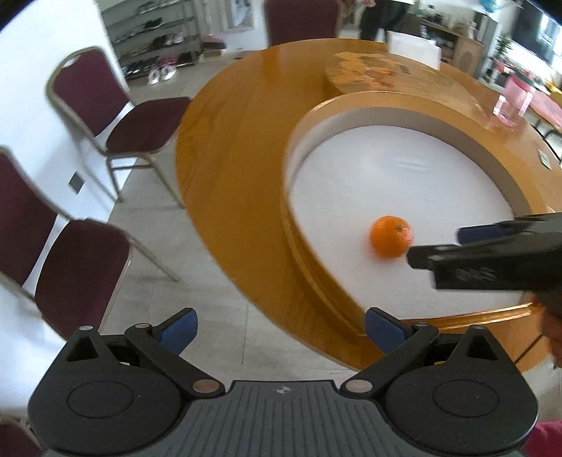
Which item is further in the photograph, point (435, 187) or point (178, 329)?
point (435, 187)

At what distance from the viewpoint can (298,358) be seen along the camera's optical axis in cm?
92.1

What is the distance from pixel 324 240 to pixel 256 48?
2962 mm

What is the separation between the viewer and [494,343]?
0.226 ft

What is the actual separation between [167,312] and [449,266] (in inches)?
43.51

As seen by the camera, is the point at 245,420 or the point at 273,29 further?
the point at 273,29

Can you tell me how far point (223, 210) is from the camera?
0.316 m

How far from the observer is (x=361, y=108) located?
32.8 centimetres

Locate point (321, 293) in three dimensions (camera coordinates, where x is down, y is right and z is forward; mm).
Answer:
(37, 30, 210)

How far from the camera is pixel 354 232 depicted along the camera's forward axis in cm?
28.0

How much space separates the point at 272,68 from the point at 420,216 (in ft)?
1.585

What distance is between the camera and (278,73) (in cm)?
49.4

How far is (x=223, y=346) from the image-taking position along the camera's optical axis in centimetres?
94.9

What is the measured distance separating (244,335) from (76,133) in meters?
1.247

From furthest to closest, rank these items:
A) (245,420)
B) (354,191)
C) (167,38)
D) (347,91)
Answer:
(167,38) → (347,91) → (354,191) → (245,420)

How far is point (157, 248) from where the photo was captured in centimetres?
116.3

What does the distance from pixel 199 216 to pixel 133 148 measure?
2.883 ft

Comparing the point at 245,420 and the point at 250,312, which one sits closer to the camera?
the point at 245,420

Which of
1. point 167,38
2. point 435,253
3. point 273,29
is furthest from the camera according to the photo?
point 167,38

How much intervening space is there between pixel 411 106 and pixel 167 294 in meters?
1.102

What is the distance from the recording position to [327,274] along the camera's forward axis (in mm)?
187

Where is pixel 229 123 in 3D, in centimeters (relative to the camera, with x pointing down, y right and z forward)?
(-21.1, -9.4, 40.2)

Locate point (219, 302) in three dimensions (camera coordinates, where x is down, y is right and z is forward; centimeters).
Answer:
(22.1, -27.0, 103.4)
